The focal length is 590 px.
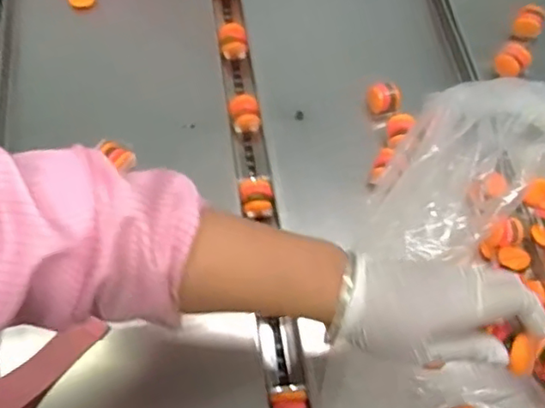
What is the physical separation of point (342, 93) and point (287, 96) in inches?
6.94

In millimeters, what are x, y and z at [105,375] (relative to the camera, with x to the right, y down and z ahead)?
(-170, 175, 597)

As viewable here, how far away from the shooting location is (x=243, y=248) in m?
0.352

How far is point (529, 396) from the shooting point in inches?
19.11

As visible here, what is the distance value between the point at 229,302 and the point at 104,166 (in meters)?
0.113

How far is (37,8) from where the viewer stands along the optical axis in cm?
94.7

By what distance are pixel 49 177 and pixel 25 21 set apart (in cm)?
71.2

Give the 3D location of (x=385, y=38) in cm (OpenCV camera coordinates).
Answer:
(26.6, -39.0, 138.2)

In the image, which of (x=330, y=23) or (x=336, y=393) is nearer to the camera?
(x=336, y=393)

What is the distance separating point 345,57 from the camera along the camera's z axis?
1.444 meters

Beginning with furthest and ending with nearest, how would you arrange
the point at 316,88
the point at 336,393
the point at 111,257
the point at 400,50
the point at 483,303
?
the point at 316,88 → the point at 400,50 → the point at 336,393 → the point at 483,303 → the point at 111,257

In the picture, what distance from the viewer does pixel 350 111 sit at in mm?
1467

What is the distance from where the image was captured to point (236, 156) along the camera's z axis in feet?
2.103

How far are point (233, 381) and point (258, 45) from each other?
1.117m

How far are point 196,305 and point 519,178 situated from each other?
31.2cm

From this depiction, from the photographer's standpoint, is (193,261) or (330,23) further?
(330,23)

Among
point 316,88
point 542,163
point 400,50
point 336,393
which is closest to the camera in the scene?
point 336,393

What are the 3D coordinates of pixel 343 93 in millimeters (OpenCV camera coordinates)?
(180, -278, 1483)

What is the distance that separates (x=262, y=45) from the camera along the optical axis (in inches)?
60.55

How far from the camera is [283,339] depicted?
0.542 m

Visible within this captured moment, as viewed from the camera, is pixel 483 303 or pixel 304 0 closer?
pixel 483 303

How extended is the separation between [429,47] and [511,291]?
1105mm

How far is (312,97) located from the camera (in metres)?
1.548
